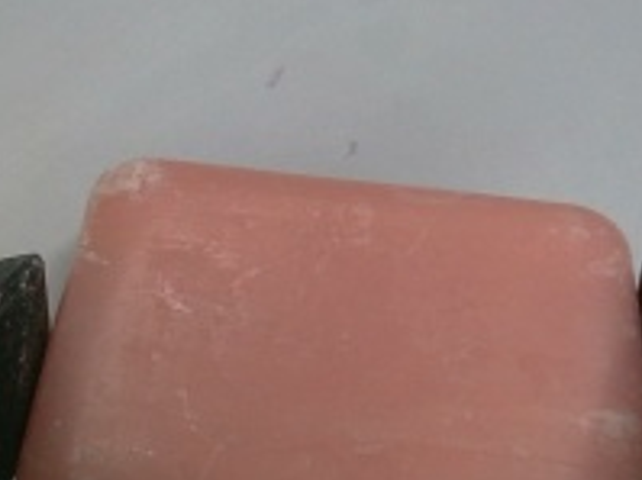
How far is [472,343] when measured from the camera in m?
0.08

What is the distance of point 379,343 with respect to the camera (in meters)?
0.08

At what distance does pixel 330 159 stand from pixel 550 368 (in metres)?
0.07

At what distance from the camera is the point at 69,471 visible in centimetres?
7.2

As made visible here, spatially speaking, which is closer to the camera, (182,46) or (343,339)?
(343,339)

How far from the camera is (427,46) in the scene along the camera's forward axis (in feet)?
0.49

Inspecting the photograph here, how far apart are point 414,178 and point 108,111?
6.1 cm

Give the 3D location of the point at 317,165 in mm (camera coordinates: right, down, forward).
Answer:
(-1, -14, 133)

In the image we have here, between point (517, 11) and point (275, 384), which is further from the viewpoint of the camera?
point (517, 11)

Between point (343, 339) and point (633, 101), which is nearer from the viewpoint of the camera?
point (343, 339)

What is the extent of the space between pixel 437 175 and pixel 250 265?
0.06 metres

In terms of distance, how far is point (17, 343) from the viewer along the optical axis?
77 mm

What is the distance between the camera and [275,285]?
0.270ft

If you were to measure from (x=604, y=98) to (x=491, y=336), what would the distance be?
8.6cm

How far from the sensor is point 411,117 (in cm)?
14.1

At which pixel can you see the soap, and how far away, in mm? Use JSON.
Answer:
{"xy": [343, 426], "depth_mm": 76}

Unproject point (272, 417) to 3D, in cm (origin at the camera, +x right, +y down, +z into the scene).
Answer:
(-0.5, 1.9, 7.6)

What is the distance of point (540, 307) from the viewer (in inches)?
3.33
